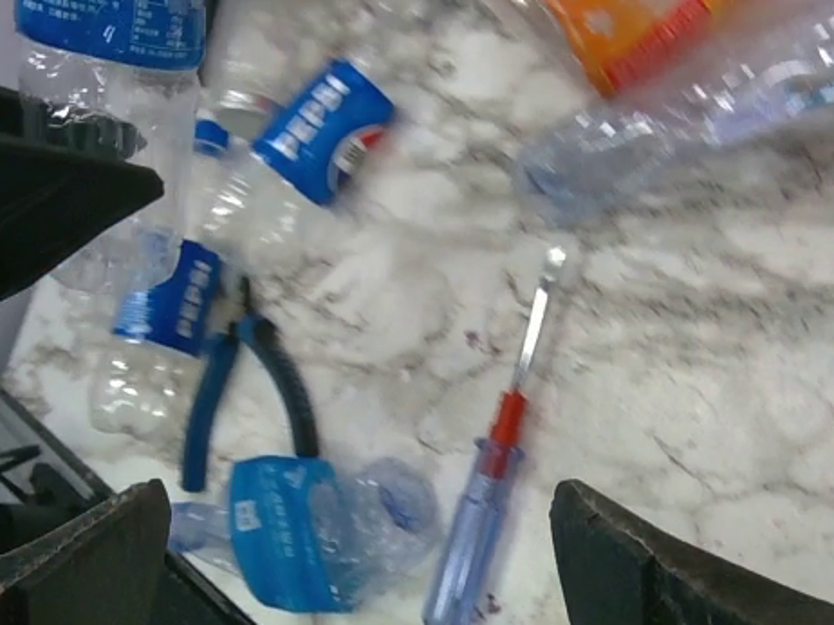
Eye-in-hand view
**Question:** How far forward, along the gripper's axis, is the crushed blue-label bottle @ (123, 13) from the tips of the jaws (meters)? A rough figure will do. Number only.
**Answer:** 0.18

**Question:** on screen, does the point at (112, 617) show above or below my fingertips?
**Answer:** Below.

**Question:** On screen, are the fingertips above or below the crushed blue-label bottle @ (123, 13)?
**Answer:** Below.

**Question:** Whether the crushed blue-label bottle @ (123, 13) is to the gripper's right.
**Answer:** No.

